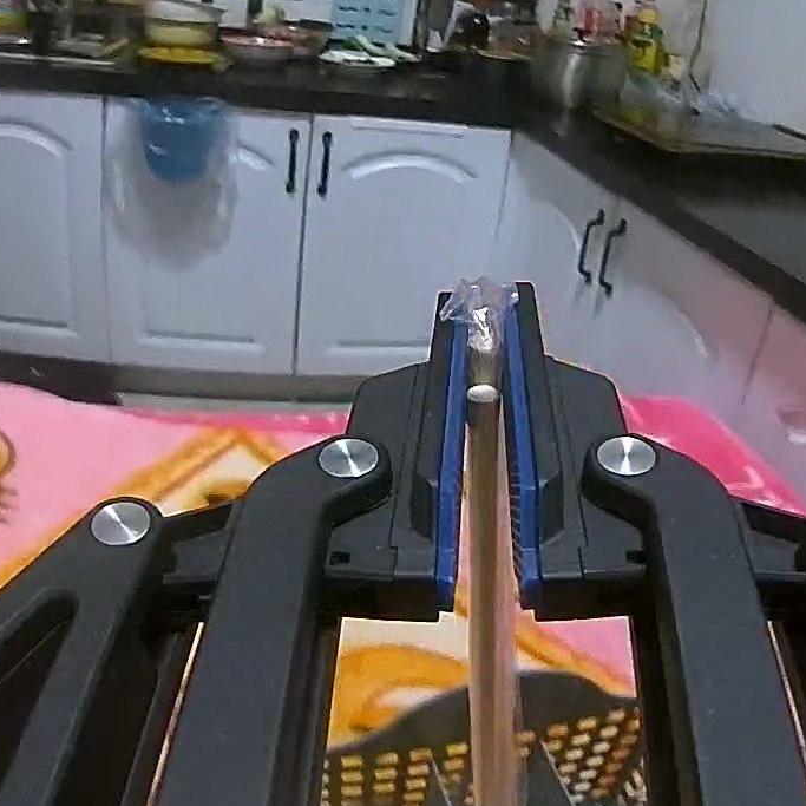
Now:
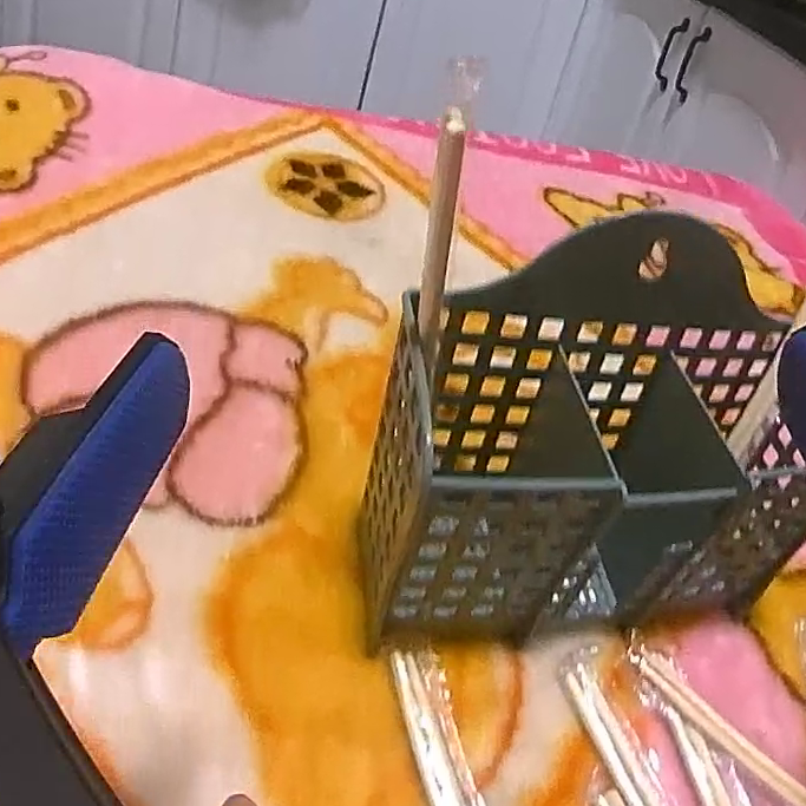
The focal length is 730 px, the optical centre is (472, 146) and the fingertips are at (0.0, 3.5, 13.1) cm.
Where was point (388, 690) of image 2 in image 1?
out of view
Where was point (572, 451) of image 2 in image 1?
out of view
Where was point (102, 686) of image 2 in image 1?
out of view
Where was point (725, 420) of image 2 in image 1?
[599, 790]
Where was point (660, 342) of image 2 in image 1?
[529, 739]
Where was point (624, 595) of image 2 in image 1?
out of view
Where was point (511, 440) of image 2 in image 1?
out of view
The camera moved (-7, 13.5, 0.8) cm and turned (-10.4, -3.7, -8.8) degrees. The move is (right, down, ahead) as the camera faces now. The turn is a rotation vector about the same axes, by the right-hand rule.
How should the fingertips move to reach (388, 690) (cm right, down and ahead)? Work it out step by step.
Match in image 1: out of view, so can't triangulate
Estimated depth ≈ 20.8 cm
Right of the camera ≈ -3.0 cm
Down from the camera ≈ 19.7 cm
From the fingertips = (right, down, depth) - fingertips = (-3.0, 19.7, 20.8) - (0.0, 3.5, 13.1) = (-3.0, 16.2, 7.7) cm
If I closed now, would that point be between the fingertips? no
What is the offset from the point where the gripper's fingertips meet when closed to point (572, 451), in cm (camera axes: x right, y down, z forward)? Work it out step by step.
Match in image 1: out of view, so can't triangulate
Estimated depth ≈ 23.5 cm
Right of the camera ≈ 3.5 cm
Down from the camera ≈ 10.6 cm
From the fingertips = (right, down, depth) - fingertips = (3.5, 10.6, 23.5) - (0.0, 3.5, 13.1) = (3.5, 7.1, 10.4) cm
If I closed now, would that point be between the fingertips? no
